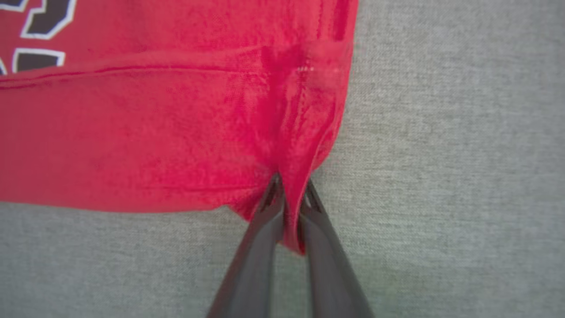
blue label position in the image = No blue label in view.
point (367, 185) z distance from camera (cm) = 9.4
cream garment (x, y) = No cream garment in this image.
